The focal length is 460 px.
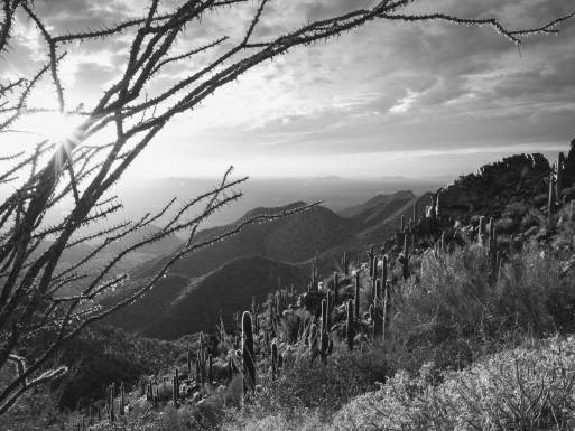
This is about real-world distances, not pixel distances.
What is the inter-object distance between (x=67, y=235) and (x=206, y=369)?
18.8 m

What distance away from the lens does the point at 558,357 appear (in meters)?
2.64

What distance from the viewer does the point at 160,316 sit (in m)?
54.6

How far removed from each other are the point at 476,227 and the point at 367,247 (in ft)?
116

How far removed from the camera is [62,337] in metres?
1.35

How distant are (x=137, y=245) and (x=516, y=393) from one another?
6.53 ft

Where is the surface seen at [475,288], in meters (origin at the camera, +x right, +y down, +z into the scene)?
(2.54, 0.98, 6.31)

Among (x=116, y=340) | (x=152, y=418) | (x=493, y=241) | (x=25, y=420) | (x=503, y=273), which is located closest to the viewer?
(x=25, y=420)

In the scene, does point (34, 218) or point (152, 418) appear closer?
point (34, 218)

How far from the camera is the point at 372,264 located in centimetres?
1619

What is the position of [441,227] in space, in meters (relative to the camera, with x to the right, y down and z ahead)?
(6.22, 0.50, 18.90)

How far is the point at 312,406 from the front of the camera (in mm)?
5146

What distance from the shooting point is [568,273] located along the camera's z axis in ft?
19.1

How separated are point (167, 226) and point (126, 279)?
26 cm

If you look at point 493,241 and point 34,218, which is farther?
point 493,241

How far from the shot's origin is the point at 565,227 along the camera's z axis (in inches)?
407

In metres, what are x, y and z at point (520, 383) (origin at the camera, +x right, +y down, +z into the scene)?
(1.01, 0.73, 2.03)

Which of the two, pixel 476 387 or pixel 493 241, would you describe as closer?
pixel 476 387

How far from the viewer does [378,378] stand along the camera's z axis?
5475 millimetres

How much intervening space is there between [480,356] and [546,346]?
72 cm

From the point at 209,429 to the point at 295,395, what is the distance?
6.03ft

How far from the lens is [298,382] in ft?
18.8

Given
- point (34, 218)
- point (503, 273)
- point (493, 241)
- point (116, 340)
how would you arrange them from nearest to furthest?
1. point (34, 218)
2. point (503, 273)
3. point (493, 241)
4. point (116, 340)
